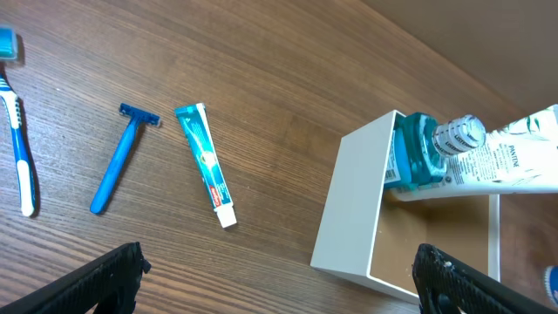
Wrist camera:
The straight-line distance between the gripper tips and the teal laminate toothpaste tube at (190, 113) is 259 millimetres.
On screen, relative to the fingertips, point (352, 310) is lower.
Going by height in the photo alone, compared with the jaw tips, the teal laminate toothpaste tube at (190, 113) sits higher.
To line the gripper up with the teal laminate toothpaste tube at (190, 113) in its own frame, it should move 100 millimetres to the left and 24 millimetres down.
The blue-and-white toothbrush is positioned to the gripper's left.
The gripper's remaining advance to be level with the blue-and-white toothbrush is 175 millimetres.
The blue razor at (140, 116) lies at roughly 295 millimetres from the camera.
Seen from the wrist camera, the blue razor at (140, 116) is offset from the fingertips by 145 millimetres to the left.
